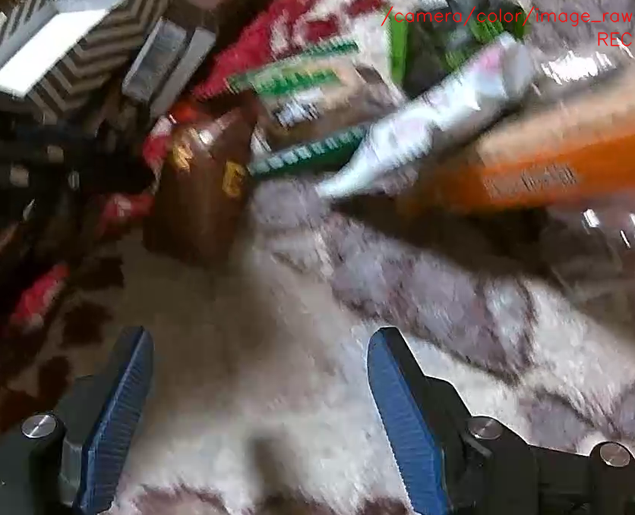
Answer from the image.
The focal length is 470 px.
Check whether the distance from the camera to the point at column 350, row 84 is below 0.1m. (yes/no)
No.
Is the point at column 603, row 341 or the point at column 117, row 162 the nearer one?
The point at column 603, row 341.
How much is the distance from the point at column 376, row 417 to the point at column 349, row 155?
0.100m.
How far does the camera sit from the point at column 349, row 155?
0.183m.
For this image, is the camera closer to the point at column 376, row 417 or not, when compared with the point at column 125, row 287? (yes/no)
Yes.
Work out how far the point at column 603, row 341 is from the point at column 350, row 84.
0.137m.
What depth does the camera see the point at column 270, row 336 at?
0.164m.
